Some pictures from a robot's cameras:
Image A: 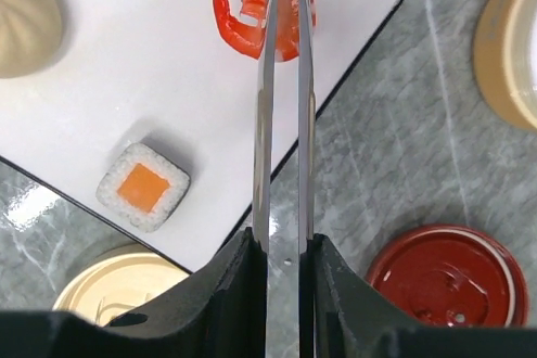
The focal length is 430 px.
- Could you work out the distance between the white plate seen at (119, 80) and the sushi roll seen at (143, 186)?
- 0.063 m
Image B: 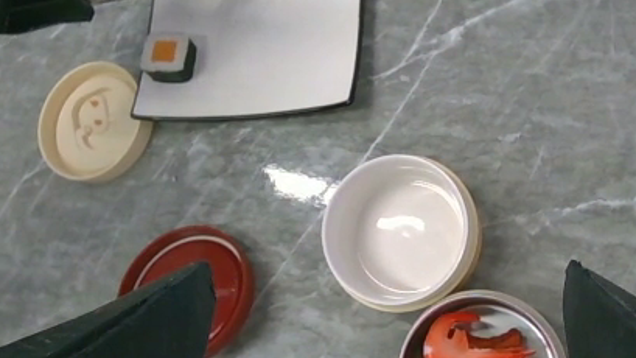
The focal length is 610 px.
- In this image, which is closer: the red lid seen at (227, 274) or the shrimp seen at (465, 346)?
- the shrimp
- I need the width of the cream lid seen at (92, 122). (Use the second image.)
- 0.098 m
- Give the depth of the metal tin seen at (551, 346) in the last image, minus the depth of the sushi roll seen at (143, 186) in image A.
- 0.197 m
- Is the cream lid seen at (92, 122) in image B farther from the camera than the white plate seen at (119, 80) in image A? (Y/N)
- Y
